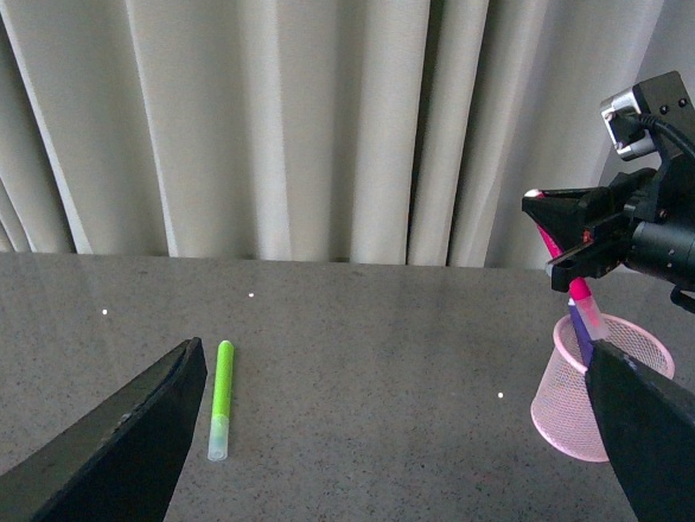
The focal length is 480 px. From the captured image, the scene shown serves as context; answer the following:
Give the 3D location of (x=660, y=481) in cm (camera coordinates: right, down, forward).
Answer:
(5.3, 3.7, 7.9)

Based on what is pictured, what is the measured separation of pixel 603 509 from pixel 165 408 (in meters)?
0.406

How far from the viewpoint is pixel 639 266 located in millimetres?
291

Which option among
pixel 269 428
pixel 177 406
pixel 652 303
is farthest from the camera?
pixel 652 303

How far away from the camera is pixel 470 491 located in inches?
14.83

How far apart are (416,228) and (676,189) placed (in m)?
0.391

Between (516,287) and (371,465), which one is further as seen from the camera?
(516,287)

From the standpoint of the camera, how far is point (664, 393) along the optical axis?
0.262 feet

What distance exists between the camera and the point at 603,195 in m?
0.297

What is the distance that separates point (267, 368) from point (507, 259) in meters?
0.406

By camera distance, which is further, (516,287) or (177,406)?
(516,287)

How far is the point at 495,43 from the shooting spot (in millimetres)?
518

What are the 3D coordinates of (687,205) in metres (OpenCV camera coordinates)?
(0.195, -0.032, 0.268)

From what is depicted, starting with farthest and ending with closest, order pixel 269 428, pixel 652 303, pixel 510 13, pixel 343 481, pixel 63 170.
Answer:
pixel 652 303
pixel 63 170
pixel 510 13
pixel 269 428
pixel 343 481

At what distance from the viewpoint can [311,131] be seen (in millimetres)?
565

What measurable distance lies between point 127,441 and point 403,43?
20.12 inches

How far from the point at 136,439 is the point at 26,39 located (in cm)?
57.0

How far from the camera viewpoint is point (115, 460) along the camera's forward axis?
0.225 ft

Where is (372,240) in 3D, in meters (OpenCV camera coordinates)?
(0.035, -0.028, 0.650)

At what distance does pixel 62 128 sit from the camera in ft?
1.788

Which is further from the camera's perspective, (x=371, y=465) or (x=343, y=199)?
(x=343, y=199)

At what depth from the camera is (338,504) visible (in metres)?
0.362

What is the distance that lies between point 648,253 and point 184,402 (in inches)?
11.26
